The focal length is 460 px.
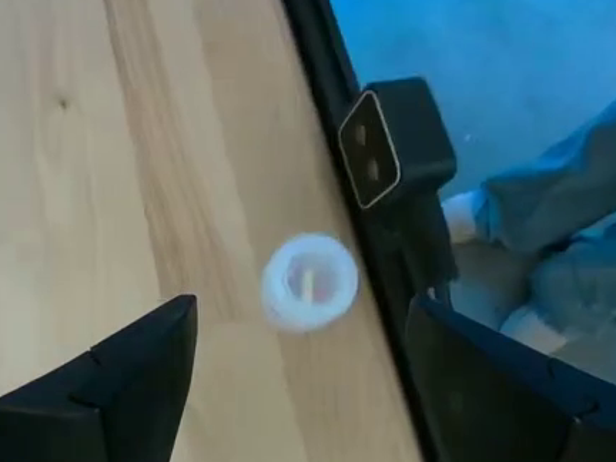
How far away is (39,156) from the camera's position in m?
0.219

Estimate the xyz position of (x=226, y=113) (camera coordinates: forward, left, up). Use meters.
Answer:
(0.244, 0.044, 0.063)

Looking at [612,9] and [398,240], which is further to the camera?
[612,9]

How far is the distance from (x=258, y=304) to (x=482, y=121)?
121.9 centimetres

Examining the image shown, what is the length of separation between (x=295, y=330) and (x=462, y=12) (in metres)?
1.418

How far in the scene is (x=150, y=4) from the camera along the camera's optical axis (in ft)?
0.835

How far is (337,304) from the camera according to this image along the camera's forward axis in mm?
162

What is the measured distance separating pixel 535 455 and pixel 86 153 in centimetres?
22.5

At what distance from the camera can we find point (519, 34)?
139.2 centimetres

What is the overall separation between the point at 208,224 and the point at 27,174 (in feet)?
0.306

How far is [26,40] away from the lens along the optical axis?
0.771 ft

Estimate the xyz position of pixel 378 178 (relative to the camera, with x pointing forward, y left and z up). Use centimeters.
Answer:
(20.4, -3.0, 2.2)

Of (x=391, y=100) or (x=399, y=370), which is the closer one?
(x=391, y=100)

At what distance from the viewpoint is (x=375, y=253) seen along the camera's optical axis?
230mm

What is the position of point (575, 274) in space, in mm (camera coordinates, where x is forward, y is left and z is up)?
(958, -524, -87)

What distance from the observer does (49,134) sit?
22.3 cm

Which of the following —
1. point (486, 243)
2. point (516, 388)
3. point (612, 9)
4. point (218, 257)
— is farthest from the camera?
point (612, 9)

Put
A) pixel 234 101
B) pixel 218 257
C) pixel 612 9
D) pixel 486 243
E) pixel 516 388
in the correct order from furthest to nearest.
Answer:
1. pixel 612 9
2. pixel 486 243
3. pixel 234 101
4. pixel 218 257
5. pixel 516 388

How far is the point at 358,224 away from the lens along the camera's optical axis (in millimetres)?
237

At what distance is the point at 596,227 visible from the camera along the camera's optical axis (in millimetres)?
967

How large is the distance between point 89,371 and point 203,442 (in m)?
0.151

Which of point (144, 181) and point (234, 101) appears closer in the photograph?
point (144, 181)

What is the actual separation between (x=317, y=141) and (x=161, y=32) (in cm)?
10.6
